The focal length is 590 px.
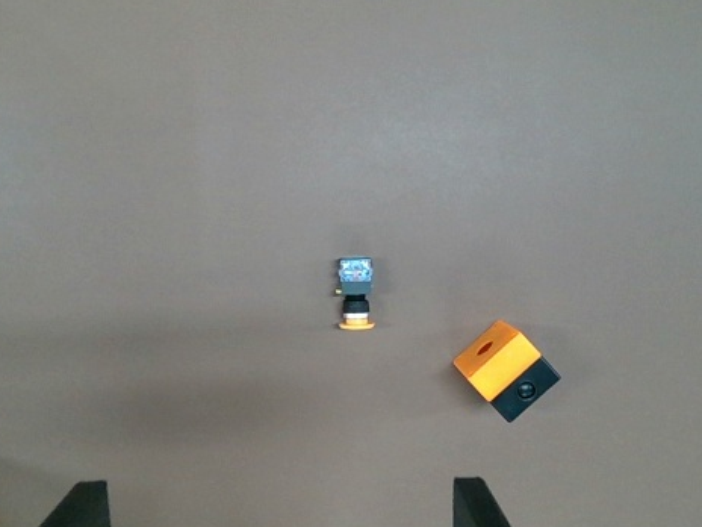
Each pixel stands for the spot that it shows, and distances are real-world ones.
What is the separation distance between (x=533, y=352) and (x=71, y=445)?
1.709ft

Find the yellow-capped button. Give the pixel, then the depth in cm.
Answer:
(357,293), 62.4 cm

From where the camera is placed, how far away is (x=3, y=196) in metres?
0.623

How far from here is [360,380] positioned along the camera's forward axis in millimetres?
662

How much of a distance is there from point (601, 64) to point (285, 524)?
62.3 centimetres

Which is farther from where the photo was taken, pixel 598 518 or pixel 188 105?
pixel 598 518

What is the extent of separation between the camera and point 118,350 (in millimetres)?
644

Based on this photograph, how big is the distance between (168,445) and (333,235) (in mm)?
306

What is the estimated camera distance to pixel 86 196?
628mm

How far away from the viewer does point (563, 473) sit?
684mm

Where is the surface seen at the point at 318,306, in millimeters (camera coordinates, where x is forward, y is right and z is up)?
(652, -37, -48)

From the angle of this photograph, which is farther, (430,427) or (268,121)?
(430,427)

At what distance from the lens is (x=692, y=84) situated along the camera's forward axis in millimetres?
649

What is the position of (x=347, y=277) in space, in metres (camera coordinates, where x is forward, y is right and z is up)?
(0.623, -0.005, -0.015)

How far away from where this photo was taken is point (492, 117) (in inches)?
25.28

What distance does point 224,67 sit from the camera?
0.623m

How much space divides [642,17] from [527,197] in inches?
8.77
